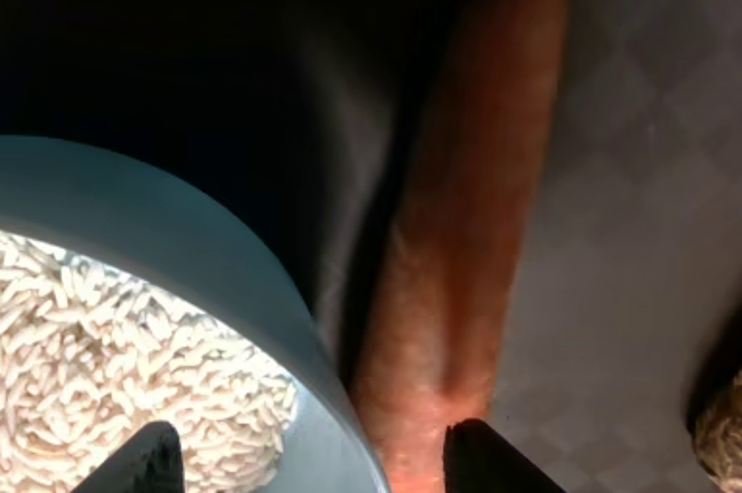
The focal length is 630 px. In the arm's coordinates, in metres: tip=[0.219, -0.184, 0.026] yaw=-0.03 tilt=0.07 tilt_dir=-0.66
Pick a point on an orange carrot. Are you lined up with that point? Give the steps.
Orange carrot: at (423, 384)
Where the gripper would land: (301, 319)
Gap right in the picture: about 0.021 m
Gap up in the picture: about 0.000 m
Picture right, in the arm's axes = (cos(yaw), sin(yaw)) = (cos(-0.03), sin(-0.03)) = (1.000, -0.030)
Picture up, in the arm's axes = (-sin(yaw), cos(yaw)) = (0.030, 1.000)
Move = gap right * picture right + gap up * picture up = 0.021 * (1.000, -0.030) + 0.000 * (0.030, 1.000) = (0.021, -0.001) m
New position = tip + move = (0.219, -0.184) + (0.021, -0.001) = (0.240, -0.185) m
Distance to move = sqrt(0.021^2 + (-0.001)^2) = 0.021 m
Lined up (within 0.02 m)? 0.021 >= 0.02, so no
